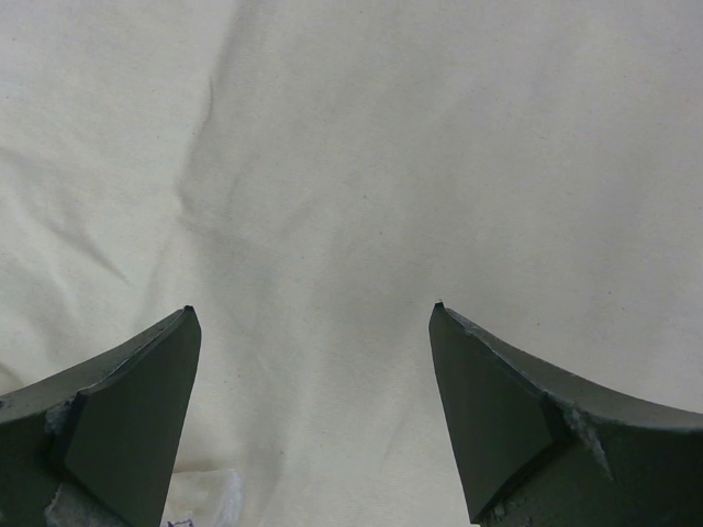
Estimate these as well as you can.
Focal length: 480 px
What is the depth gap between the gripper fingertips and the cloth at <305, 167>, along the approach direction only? approximately 9.4 cm
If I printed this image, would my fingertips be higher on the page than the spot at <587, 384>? yes
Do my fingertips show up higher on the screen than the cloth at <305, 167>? no
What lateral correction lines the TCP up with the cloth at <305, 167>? 0.4 cm to the left
